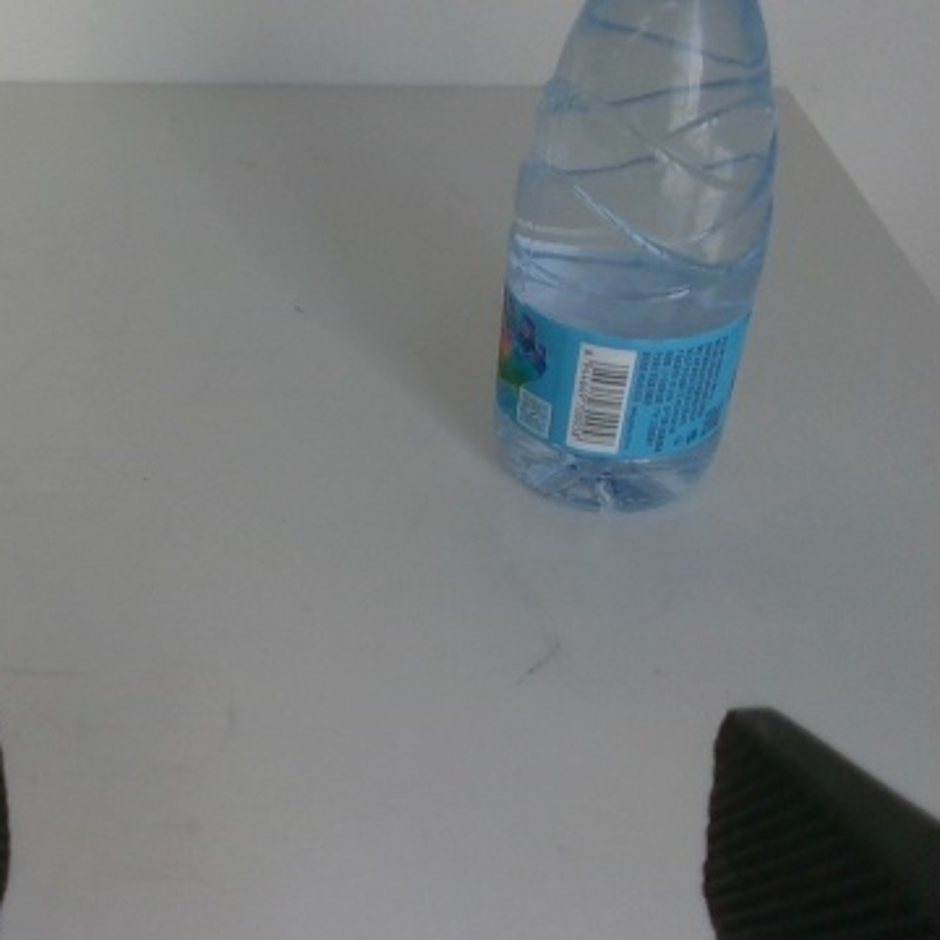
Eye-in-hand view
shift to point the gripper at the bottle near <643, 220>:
3.0 in right; 1.1 in up.
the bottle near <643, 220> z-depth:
11.4 in.
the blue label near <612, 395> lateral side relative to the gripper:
Right.
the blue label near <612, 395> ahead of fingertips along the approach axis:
7.7 in.
